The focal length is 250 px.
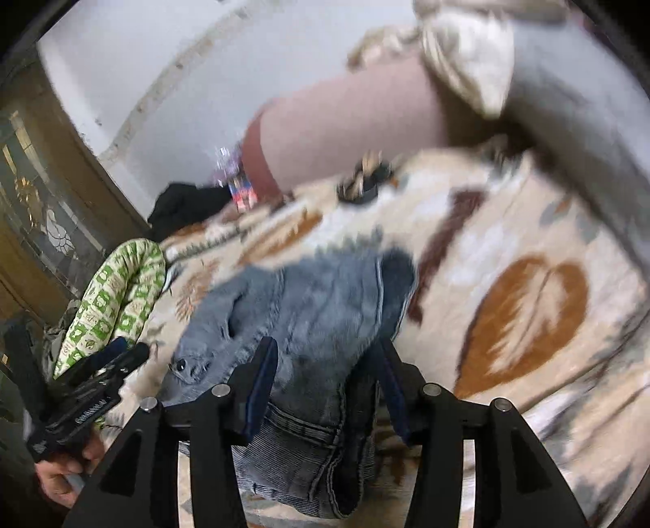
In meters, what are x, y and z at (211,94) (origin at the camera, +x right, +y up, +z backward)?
(-0.393, 0.639, -0.623)

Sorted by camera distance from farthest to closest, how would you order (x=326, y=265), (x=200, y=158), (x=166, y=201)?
(x=200, y=158) → (x=166, y=201) → (x=326, y=265)

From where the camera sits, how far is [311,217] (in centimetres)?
40.5

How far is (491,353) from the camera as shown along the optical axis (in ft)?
0.525

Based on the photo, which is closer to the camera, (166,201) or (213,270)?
(213,270)

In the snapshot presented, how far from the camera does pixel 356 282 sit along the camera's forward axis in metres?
0.186

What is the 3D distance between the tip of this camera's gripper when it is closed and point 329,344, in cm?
4.3

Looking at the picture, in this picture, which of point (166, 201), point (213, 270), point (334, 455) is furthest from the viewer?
point (166, 201)

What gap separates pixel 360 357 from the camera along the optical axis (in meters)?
0.148

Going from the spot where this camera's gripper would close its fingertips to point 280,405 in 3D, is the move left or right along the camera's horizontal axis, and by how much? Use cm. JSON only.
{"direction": "left", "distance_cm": 2.9}

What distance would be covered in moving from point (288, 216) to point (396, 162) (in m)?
0.222

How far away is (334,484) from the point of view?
0.358ft

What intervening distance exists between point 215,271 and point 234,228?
112 mm

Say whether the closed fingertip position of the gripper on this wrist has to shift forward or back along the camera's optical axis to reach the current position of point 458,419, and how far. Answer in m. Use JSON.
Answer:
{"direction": "back", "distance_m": 0.071}

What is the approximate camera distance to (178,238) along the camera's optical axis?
551 mm

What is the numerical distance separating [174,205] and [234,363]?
655mm

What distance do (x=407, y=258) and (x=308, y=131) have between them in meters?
0.408

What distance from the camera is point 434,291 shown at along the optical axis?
0.222 m

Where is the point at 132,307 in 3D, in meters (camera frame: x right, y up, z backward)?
(-0.426, -0.068, -0.431)

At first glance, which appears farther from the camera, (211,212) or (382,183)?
(211,212)

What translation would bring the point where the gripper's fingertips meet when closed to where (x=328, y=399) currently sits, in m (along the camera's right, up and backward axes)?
(0.002, -0.040, -0.012)

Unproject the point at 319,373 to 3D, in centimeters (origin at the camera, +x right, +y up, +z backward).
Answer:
(-0.3, -6.4, -15.7)

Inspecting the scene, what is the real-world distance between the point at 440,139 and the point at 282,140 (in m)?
0.327

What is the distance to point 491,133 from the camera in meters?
0.316

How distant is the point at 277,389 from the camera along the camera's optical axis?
6.30 inches

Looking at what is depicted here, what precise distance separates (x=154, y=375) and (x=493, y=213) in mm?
524

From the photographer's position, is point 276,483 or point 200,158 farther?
point 200,158
